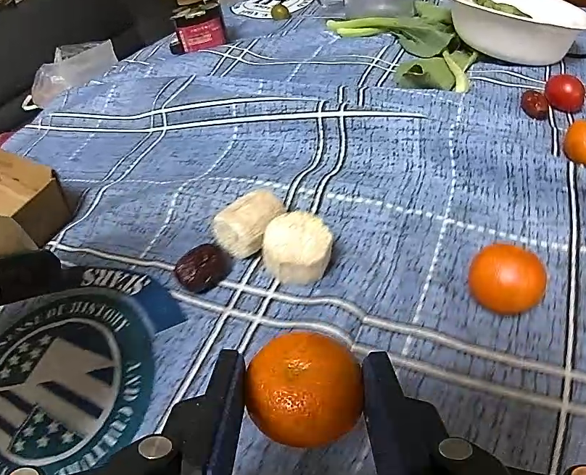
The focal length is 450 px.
Looking through the camera, the mandarin @ [304, 388] is about 0.11 meters away.
Looking through the camera, pixel [25, 346] is about 0.21 meters away.
Looking through the camera, pixel [526, 95] is about 0.28 meters away.
Looking through the camera, pixel [187, 227] is about 0.25 meters away.
Looking through the camera, pixel [128, 25] is about 1.14 meters away.
Looking through the camera, pixel [228, 183] is about 0.27 meters away.
Measured from the camera, pixel [293, 455] is 0.15 meters away.
